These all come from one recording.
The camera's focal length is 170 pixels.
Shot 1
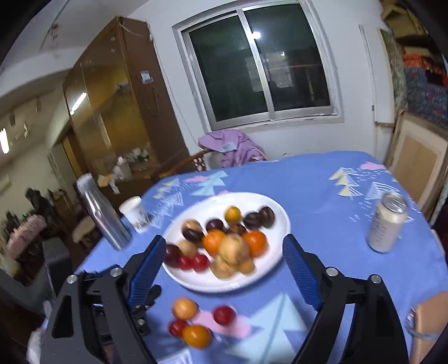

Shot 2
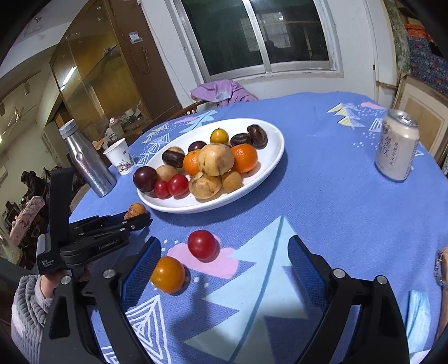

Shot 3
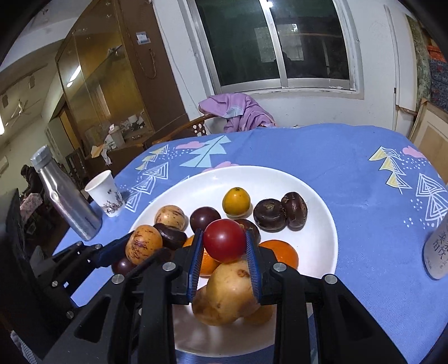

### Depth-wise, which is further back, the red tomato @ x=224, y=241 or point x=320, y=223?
Point x=320, y=223

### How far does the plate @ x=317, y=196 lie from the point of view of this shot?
Roughly 7.3 inches

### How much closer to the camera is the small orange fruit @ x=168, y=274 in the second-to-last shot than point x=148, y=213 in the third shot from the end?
15.4 inches

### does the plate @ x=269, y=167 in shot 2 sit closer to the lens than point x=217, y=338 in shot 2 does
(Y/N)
N

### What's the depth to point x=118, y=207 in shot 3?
Roughly 12.6 inches

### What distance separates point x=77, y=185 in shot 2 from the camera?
Roughly 62.0 inches

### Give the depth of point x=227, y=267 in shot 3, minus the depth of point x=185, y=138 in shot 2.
-10.4 inches

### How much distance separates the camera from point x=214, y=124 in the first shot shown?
Roughly 60.2 inches

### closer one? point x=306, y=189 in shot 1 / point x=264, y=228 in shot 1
Point x=264, y=228 in shot 1

